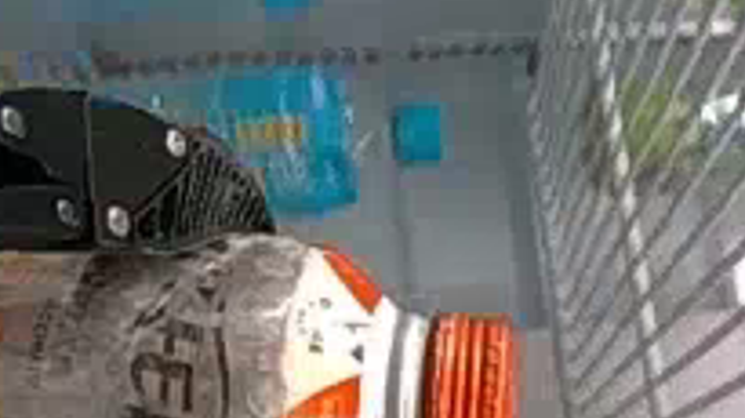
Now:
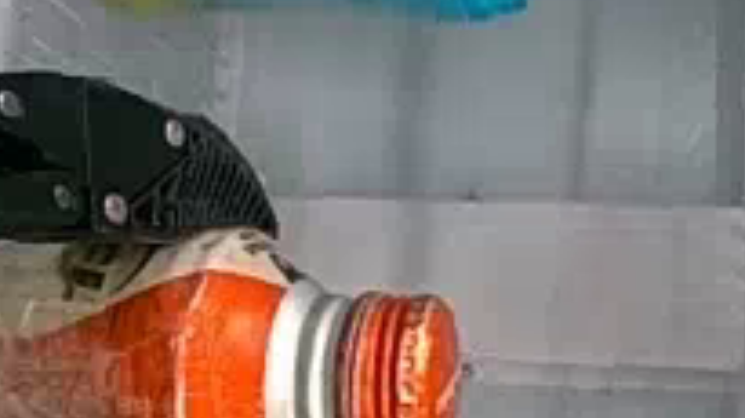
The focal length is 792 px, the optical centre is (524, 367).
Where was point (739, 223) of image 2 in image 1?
[546, 340]
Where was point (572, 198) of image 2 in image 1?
hidden
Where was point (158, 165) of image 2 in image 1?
on the gripper
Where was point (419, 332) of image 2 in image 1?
moved
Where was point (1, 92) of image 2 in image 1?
on the gripper
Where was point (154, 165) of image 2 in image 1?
on the gripper
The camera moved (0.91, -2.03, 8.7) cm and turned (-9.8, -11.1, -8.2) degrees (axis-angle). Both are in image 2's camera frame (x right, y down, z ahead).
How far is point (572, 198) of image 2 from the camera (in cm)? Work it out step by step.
Same point in image 1: hidden, so can't triangulate
Depth by eye ≈ 42.5 cm
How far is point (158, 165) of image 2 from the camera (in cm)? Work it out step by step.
Same point in image 1: it moves with the camera, so can't triangulate
Depth by eye ≈ 13.6 cm
